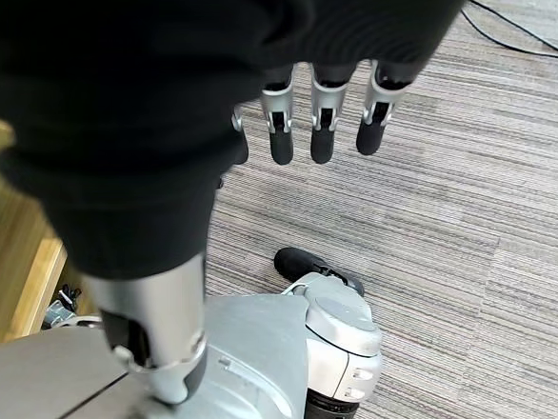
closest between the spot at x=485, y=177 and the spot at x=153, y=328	The spot at x=153, y=328.
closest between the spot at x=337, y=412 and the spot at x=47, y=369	The spot at x=47, y=369.
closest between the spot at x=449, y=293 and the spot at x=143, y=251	The spot at x=143, y=251.
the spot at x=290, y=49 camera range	6cm.
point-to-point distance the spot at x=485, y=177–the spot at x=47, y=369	67cm.
